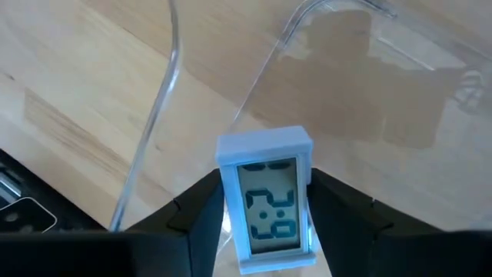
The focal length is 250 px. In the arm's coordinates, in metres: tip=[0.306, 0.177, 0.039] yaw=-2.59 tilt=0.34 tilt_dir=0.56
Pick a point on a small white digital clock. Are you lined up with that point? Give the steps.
Small white digital clock: pixel (265, 200)
Going straight down, the gripper lands at: (268, 180)
Error right in the image: about 0.001 m
Error up in the image: about -0.004 m
Image right, in the arm's axes = (cos(yaw), sin(yaw)) = (cos(-2.59), sin(-2.59)) = (-0.852, -0.524)
Image up, in the arm's axes = (-sin(yaw), cos(yaw)) = (0.524, -0.852)
Move = error right * image right + error up * image up = 0.001 * (-0.852, -0.524) + (-0.004) * (0.524, -0.852) = (-0.003, 0.003) m
Target = tip + move = (0.306, 0.177) + (-0.003, 0.003) = (0.303, 0.180) m
Distance to move = sqrt((-0.003)^2 + 0.003^2) = 0.004 m
Lined up (within 0.02 m)? 0.004 < 0.02, so yes
